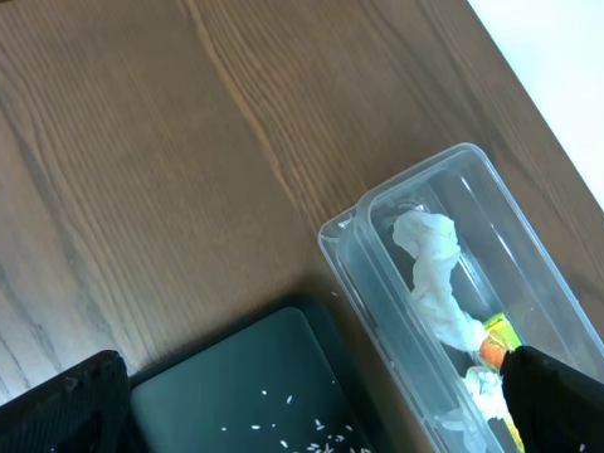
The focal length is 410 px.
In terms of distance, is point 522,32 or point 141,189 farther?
point 522,32

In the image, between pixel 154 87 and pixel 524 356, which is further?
pixel 154 87

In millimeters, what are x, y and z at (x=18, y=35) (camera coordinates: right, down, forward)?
(-260, -175, 378)

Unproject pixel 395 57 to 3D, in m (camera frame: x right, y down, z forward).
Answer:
(0.111, -0.200, 0.480)

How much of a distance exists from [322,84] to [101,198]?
0.251 m

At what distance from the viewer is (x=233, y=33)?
1.422 ft

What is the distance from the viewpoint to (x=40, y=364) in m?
0.317

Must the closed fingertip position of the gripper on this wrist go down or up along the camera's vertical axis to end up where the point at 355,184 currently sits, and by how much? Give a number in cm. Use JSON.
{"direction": "up", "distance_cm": 7.8}

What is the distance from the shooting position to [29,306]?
12.82 inches

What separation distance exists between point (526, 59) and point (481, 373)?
1.274ft

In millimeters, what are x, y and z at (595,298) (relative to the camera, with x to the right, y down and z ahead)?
(342, 84, 462)

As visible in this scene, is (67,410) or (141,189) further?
(141,189)

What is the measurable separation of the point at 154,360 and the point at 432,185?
301 mm

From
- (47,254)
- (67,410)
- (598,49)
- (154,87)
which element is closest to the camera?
(67,410)

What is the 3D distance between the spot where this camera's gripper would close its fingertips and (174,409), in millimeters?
279

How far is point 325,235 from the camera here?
1.308ft

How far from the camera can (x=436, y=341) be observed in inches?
11.55

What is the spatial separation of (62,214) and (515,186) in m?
0.473

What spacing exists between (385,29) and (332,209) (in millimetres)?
243

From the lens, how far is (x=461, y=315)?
0.379 metres

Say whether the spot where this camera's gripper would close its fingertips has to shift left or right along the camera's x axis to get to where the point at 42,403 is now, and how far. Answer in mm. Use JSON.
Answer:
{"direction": "left", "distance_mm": 47}

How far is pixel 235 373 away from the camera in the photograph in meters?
0.346

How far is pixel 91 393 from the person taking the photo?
3.34 inches

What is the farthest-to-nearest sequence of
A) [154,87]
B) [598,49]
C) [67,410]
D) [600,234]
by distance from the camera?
1. [600,234]
2. [598,49]
3. [154,87]
4. [67,410]

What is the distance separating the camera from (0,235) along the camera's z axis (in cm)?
33.3

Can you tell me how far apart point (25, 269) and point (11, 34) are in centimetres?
21.9

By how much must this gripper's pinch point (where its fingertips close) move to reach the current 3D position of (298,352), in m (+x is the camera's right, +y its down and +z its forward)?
(-0.004, 0.078, 0.267)
